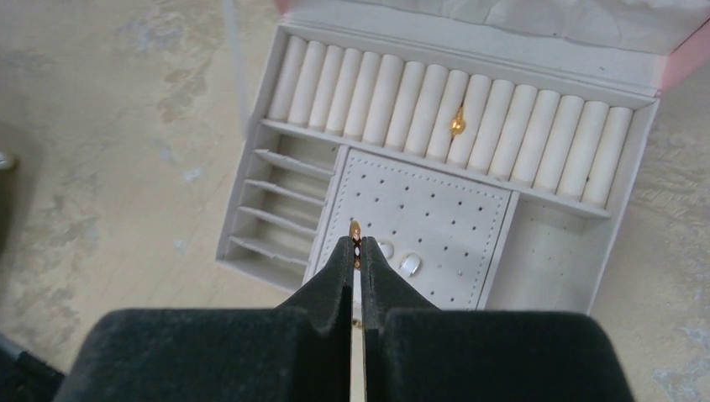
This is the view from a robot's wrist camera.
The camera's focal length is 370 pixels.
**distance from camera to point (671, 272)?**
around 25.1 centimeters

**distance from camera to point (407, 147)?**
around 23.0 centimeters

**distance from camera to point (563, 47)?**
around 19.8 centimeters

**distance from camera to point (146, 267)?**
around 35.9 centimeters

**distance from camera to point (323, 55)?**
around 24.6 centimeters

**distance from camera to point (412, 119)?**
around 23.2 centimeters

